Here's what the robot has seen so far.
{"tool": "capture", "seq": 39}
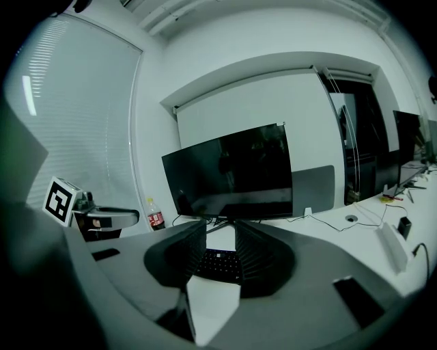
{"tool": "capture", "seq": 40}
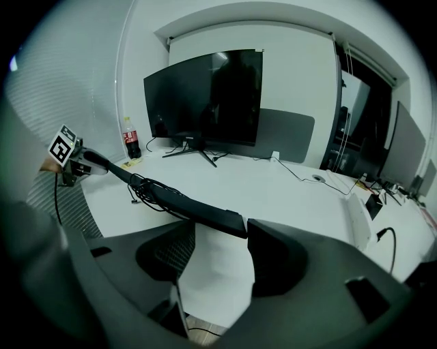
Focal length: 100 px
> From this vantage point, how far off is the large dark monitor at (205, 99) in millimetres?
369
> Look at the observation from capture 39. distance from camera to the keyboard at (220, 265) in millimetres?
293
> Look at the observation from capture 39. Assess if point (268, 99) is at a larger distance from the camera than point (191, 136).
No.
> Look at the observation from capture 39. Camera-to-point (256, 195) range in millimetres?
399
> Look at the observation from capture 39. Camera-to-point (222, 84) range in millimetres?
716
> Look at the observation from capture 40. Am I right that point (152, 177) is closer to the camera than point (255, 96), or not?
No.
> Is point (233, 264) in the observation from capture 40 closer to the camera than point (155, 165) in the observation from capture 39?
Yes.
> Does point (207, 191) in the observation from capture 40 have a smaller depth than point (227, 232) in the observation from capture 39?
Yes.
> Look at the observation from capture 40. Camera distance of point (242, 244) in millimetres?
175
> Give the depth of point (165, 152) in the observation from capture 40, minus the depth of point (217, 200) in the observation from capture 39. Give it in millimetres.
140
